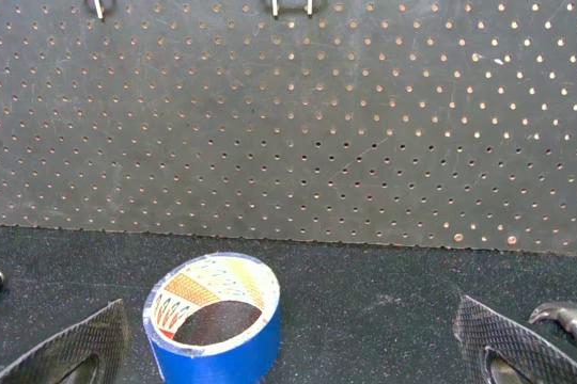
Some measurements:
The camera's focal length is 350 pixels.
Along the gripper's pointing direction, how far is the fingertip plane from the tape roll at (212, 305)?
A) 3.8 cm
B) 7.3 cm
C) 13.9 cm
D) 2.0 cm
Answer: C)
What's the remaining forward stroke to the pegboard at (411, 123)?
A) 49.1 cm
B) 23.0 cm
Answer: B)
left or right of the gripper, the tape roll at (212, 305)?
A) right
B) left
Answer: B)
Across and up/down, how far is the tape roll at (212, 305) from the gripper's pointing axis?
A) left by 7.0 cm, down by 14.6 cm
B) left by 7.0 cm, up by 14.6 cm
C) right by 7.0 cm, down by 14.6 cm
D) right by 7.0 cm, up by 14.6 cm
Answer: A)
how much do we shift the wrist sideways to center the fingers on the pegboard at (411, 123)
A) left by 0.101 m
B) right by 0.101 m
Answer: B)
